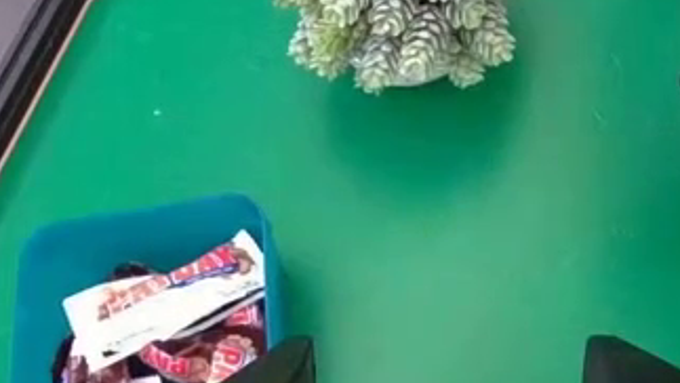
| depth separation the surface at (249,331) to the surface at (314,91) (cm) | 9.7 |
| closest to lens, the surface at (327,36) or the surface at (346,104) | surface at (327,36) |
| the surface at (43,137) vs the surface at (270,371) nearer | surface at (270,371) |
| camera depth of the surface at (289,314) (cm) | 37.2 |
